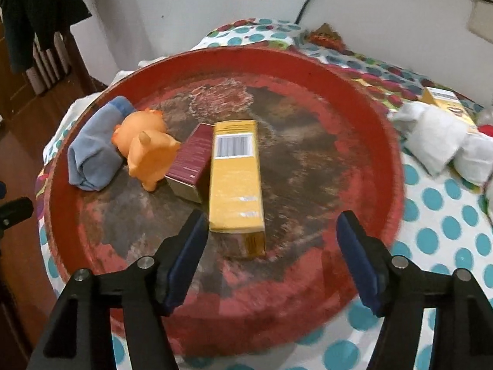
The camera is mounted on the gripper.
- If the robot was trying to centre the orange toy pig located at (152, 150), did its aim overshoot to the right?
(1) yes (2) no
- 1
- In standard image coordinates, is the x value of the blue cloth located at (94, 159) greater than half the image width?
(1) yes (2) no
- 2
